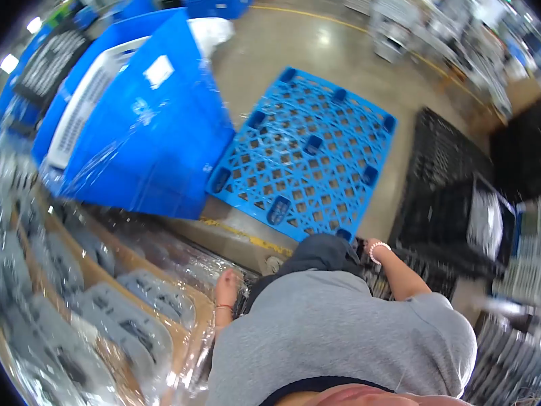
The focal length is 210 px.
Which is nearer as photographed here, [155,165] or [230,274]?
[230,274]

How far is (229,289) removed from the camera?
1.752 feet

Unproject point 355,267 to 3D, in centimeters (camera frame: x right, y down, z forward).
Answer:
(22.1, 16.7, 49.6)

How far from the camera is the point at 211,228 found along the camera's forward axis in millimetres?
1390

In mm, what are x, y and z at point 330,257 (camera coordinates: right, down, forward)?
(159, 144, 522)

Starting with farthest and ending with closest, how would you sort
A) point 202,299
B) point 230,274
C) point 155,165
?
point 155,165 > point 202,299 > point 230,274

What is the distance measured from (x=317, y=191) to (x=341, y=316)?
1.13 m

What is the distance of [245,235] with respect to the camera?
4.529ft

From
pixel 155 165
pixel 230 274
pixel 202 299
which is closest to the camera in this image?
pixel 230 274

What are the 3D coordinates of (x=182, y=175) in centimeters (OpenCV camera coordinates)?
(-44.7, -14.5, 99.4)

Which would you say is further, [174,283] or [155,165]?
[155,165]

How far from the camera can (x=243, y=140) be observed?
4.400 ft

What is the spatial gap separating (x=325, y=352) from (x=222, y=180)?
4.478 feet

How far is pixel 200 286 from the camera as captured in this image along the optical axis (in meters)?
0.79

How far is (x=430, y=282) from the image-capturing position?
114.4 cm

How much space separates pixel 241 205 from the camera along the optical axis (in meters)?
1.30

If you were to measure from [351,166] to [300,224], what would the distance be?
0.50 metres

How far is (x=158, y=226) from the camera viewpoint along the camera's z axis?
51.49 inches

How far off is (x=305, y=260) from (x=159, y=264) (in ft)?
1.95

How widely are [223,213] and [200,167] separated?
384mm

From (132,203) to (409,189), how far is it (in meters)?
1.60

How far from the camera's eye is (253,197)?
1297 millimetres
